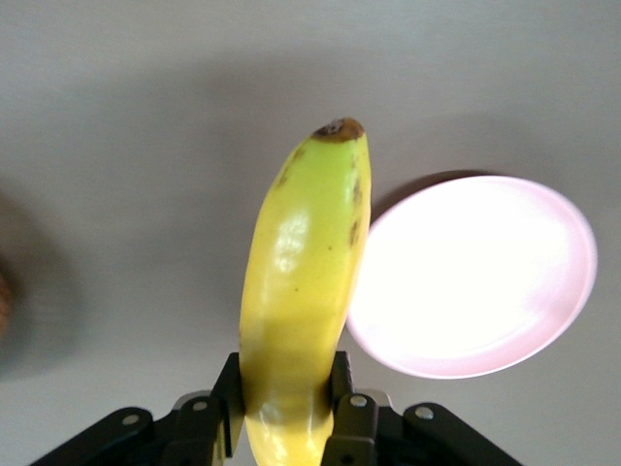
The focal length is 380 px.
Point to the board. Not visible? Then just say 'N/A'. N/A
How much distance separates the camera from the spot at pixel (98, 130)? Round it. approximately 28 centimetres
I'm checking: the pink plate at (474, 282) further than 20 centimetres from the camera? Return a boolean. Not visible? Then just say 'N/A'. true
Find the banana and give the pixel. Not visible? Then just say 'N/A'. (300, 292)
